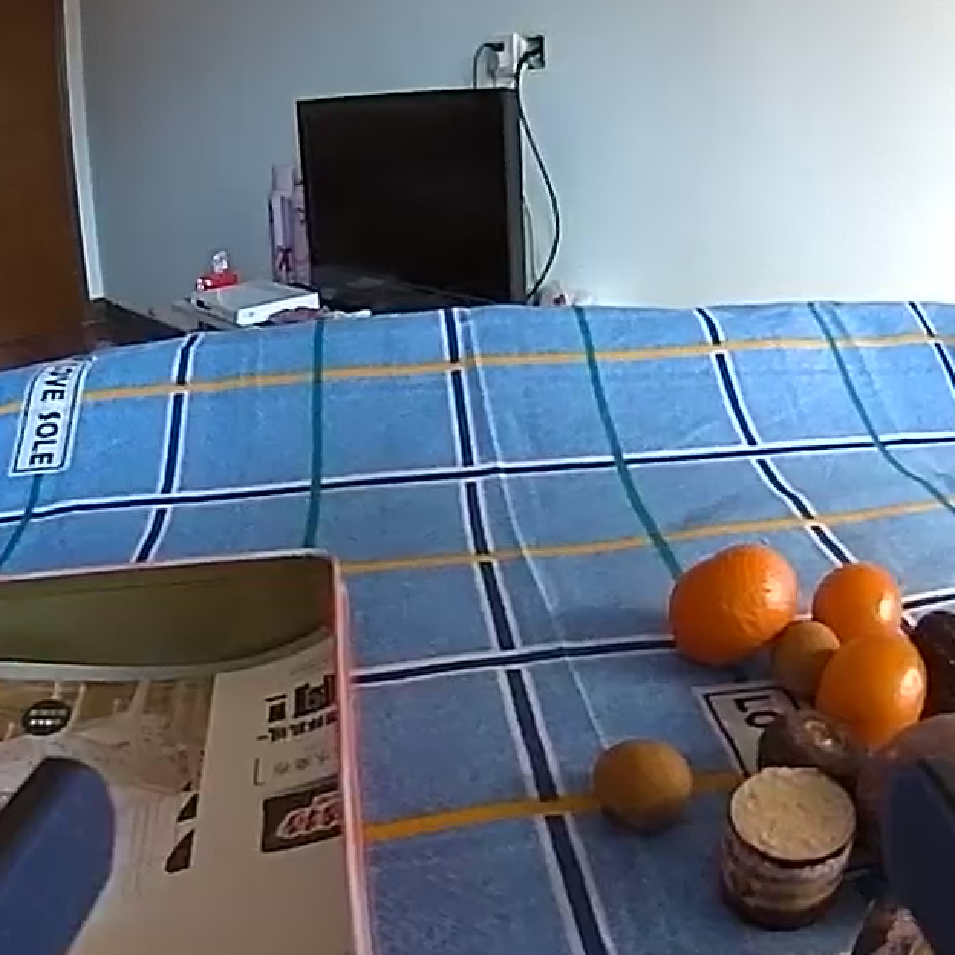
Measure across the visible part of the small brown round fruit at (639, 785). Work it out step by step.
True size ≈ 2.8 cm
Edges: (593, 785), (692, 785)
Size in the image = 692 - 593 = 99 px
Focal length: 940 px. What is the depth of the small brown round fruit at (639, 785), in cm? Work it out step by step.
Depth = focal length * true size / size in the image = 940 * 2.8 / 99 = 26.6 cm
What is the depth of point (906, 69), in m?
1.195
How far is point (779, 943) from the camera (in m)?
0.210
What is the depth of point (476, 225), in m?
1.776
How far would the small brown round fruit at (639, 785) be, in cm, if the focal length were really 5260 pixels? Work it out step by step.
Depth = focal length * true size / size in the image = 5260 * 2.8 / 99 = 148.8 cm
